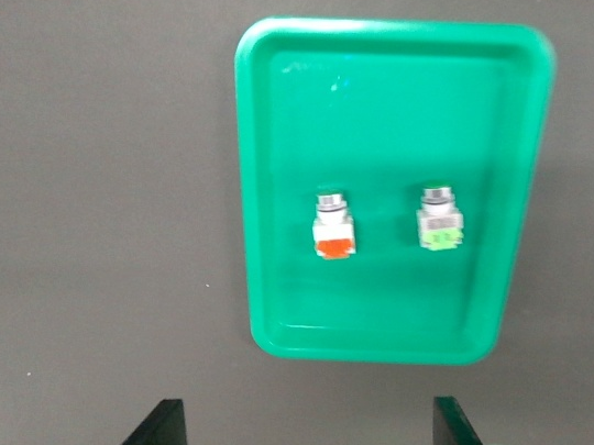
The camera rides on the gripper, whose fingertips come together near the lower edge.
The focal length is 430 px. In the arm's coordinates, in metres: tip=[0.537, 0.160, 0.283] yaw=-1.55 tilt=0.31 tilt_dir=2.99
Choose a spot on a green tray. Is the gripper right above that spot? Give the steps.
Green tray: pixel (389, 106)
Going straight down, the gripper lands at: (340, 225)
Error right in the image ≈ 0.046 m
Error up in the image ≈ 0.106 m
Image right, in the arm's axes = (cos(yaw), sin(yaw)) = (cos(-1.55), sin(-1.55)) = (0.021, -1.000)
Image up, in the arm's axes = (-sin(yaw), cos(yaw)) = (1.000, 0.021)
Move = error right × image right + error up × image up = 0.046 × (0.021, -1.000) + 0.106 × (1.000, 0.021) = (0.107, -0.044) m
Goal = tip + move = (0.537, 0.160) + (0.107, -0.044) = (0.644, 0.116) m
Distance to move = √(0.107² + (-0.044)²) = 0.116 m
Lined up (within 0.02 m)? 0.116 ≥ 0.02, so no
